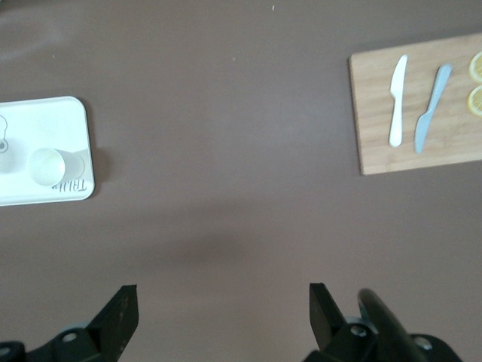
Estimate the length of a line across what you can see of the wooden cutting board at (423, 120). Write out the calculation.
Actual size ≈ 24.0 cm
Endpoints: (414, 45), (429, 166)
Size in the image = sqrt((429 - 414)^2 + (166 - 45)^2) = 122 px
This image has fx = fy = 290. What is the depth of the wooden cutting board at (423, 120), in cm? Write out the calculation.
Distance from the camera = focal length * actual size / size in the image = 290 * 24.0 / 122 = 57.0 cm
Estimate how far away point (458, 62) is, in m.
0.562
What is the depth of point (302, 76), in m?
0.589
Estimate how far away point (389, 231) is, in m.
0.607
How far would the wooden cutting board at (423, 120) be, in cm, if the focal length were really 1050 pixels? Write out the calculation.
Distance from the camera = focal length * actual size / size in the image = 1050 * 24.0 / 122 = 206.6 cm
